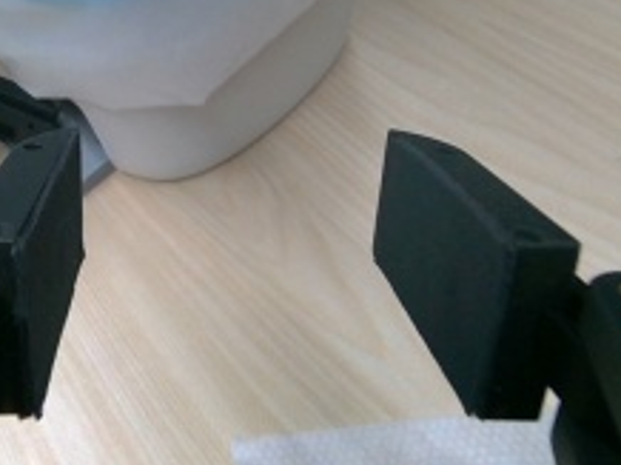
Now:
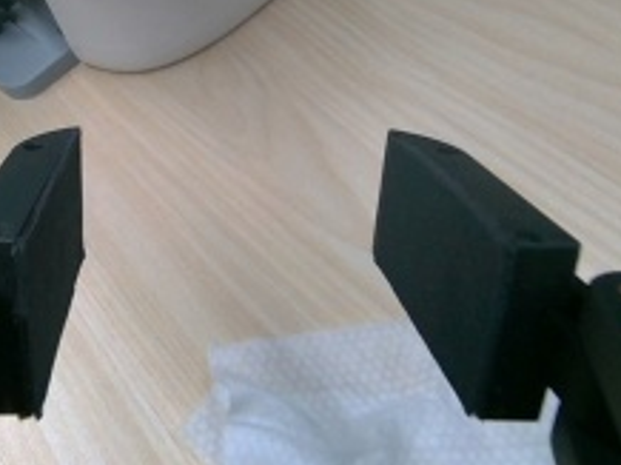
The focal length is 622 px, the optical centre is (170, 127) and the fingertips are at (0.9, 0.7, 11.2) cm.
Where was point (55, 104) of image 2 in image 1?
[95, 207]
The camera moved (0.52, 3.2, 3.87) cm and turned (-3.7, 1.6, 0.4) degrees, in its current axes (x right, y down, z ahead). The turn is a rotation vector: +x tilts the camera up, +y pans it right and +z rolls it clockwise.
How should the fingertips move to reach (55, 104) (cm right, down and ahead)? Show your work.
Match in image 1: (95, 207)
Lens distortion: small
Without the rotation = (95, 207) rotated by (3.7, -1.6, -0.4) degrees = (78, 167)
Parallax in y = 167 - 104 = 63 px
Pixels from centre = 167 - 127 = 40 px
Depth = (focal length × move down - pixels from centre × move ahead) / parallax = (622 × 3.2 - 40 × 3.87) / 63 = (1990.4 - 154.8) / 63 = 1835.6 / 63 = 29.1 cm
Right of the camera = (x - centre x) × depth / focal length = (55 - 170) × 29.1 / 622 = -5.4 cm
Down from the camera = (y - centre y) × depth / focal length = (104 - 127) × 29.1 / 622 = -1.1 cm
From the fingertips = (right, down, depth) - fingertips = (-5.4, -1.1, 29.1) - (0.9, 0.7, 11.2) = (-6.3, -1.8, 17.9) cm
Between the fingers? no
